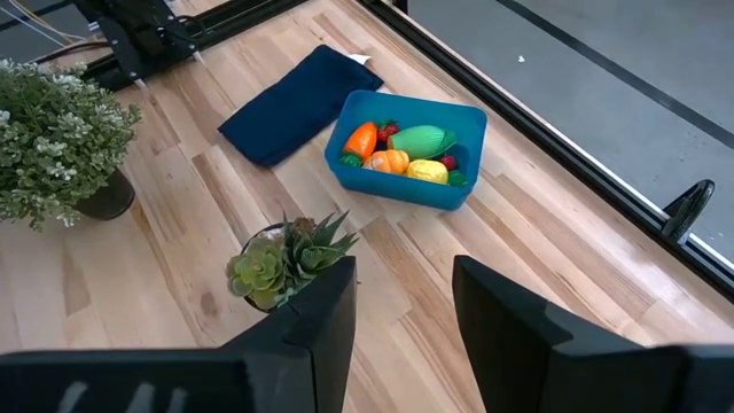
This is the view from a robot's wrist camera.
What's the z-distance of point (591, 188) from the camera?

19.0 inches.

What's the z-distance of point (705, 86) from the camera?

67.6 inches.

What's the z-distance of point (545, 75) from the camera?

71.1 inches.

